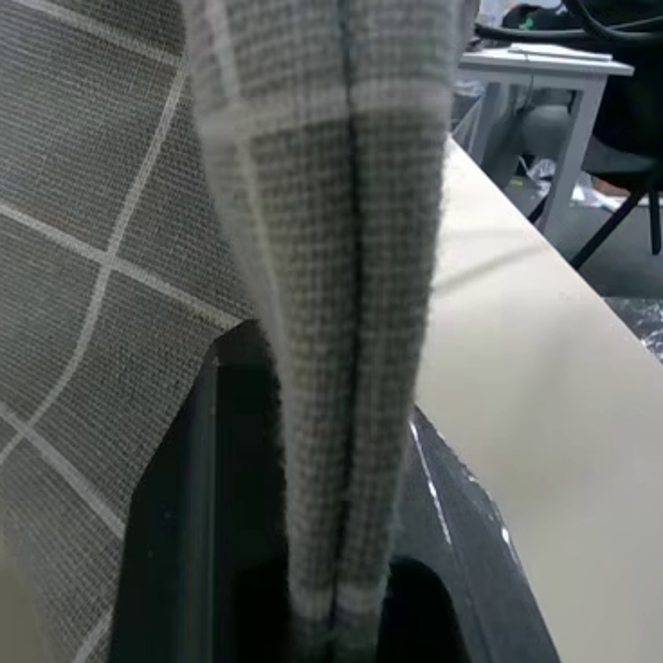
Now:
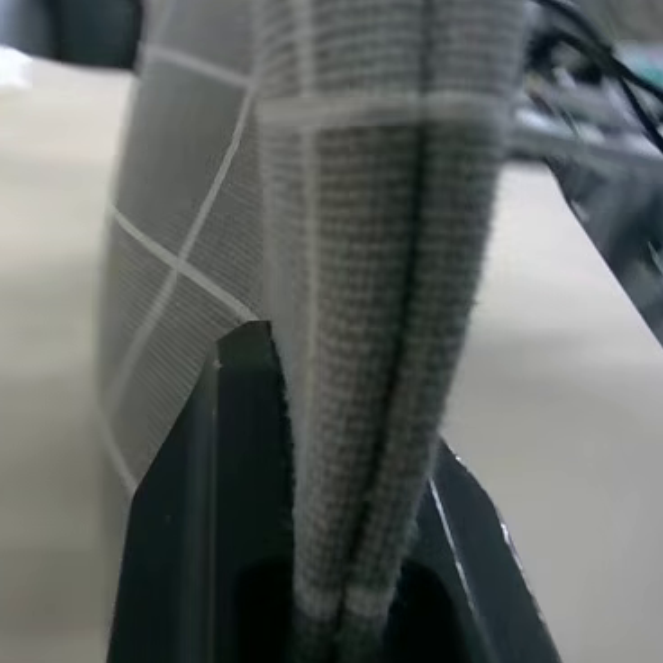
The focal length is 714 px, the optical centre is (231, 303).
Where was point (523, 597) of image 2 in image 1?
on the gripper
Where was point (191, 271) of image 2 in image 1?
moved
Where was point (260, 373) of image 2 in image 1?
on the gripper
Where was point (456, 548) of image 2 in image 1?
on the gripper
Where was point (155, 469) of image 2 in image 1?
on the gripper
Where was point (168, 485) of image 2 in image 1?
on the gripper
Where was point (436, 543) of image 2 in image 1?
on the gripper
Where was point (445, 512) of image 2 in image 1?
on the gripper
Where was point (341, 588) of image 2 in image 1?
on the gripper
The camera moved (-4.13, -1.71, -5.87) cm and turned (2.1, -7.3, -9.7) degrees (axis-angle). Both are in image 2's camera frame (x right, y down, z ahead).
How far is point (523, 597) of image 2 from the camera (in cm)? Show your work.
Match in image 1: it moves with the camera, so can't triangulate
Depth by eye ≈ 5.9 cm
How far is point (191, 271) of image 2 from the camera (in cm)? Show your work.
Match in image 1: it moved, so can't triangulate
Depth by eye ≈ 11.4 cm
